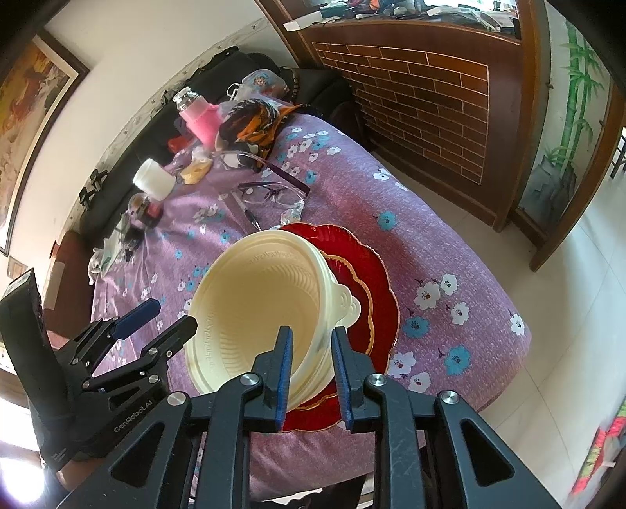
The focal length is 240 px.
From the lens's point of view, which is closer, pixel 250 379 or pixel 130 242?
pixel 250 379

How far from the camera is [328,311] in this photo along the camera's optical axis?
13.6 cm

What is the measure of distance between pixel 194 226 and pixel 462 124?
0.88 m

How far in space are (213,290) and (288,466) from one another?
202mm

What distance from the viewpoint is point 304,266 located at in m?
0.18

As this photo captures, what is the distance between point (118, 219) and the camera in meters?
1.35

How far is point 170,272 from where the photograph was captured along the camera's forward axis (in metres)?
0.42

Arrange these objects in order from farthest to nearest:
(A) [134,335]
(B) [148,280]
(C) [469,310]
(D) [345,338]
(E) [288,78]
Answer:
(E) [288,78], (B) [148,280], (A) [134,335], (C) [469,310], (D) [345,338]

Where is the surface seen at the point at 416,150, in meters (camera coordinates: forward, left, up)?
(0.939, -0.498, 0.555)

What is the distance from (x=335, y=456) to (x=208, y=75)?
1.81m

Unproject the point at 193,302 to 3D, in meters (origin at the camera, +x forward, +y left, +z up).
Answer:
(0.210, 0.111, -0.031)

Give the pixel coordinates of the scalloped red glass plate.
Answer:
[375,282]

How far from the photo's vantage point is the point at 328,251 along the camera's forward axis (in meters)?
0.25

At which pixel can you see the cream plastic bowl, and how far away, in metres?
[258, 309], 0.203 metres

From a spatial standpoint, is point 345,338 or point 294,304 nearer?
point 345,338

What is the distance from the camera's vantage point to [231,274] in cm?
21.3

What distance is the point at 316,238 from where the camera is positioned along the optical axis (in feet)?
0.82

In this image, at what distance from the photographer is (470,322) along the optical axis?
0.591 feet

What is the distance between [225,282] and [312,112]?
41.6 centimetres
